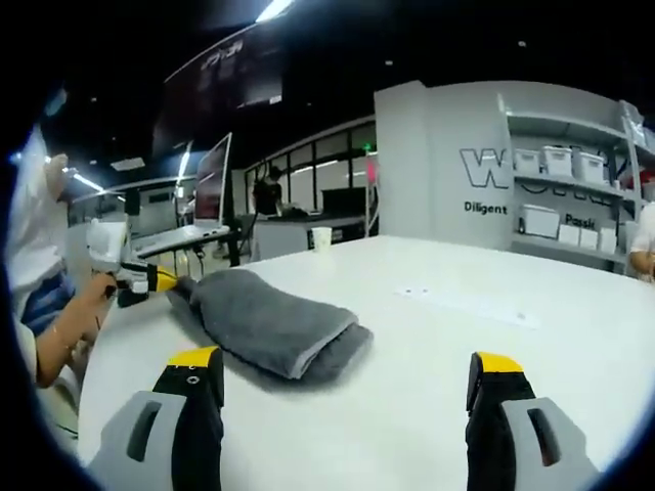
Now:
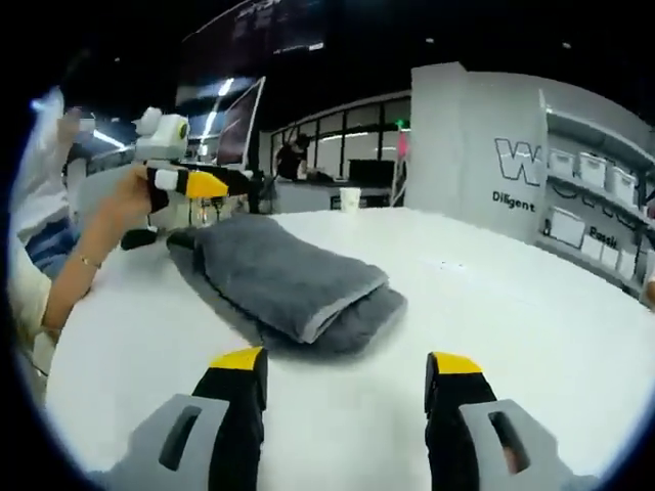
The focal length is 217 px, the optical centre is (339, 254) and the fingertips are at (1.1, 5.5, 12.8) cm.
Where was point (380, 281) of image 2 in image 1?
[348, 322]
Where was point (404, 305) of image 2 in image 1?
[370, 338]
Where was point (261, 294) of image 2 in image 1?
[255, 344]
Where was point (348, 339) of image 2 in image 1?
[325, 372]
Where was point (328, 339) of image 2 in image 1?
[310, 373]
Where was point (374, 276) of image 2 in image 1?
[343, 318]
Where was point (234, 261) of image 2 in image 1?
[229, 317]
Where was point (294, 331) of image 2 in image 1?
[285, 371]
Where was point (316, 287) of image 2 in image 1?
[297, 334]
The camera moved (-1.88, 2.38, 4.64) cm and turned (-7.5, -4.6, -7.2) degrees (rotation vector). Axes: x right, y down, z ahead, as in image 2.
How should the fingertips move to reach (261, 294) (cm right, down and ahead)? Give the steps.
Same point in image 1: (255, 344)
Lens distortion: too large to triangulate
Depth by eye ≈ 17.1 cm
Right of the camera ≈ -6.5 cm
Down from the camera ≈ 3.3 cm
From the fingertips = (right, down, depth) - fingertips = (-6.5, 3.3, 17.1) - (1.1, 5.5, 12.8) = (-7.6, -2.2, 4.3) cm
Would the fingertips close on that exact spot? no
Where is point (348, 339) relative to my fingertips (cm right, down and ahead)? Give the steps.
Same point in image 1: (325, 372)
Lens distortion: too large to triangulate
Depth by eye ≈ 16.1 cm
Right of the camera ≈ 0.7 cm
Down from the camera ≈ 6.6 cm
From the fingertips = (right, down, depth) - fingertips = (0.7, 6.6, 16.1) - (1.1, 5.5, 12.8) = (-0.4, 1.1, 3.3) cm
Would the fingertips close on that exact spot? no
